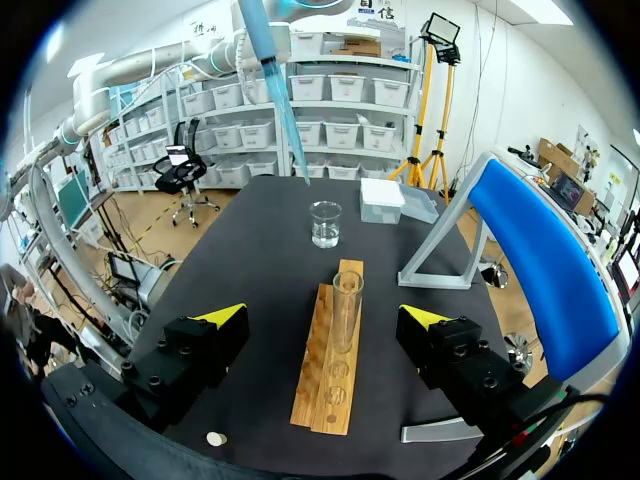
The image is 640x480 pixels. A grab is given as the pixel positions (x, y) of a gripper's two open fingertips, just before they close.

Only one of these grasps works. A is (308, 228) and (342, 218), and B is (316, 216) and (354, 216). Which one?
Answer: A

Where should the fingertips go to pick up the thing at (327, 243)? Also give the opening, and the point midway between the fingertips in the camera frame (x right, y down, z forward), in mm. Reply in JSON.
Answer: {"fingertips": [[305, 222], [345, 222]], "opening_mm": 83, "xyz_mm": [2, -23, 445]}

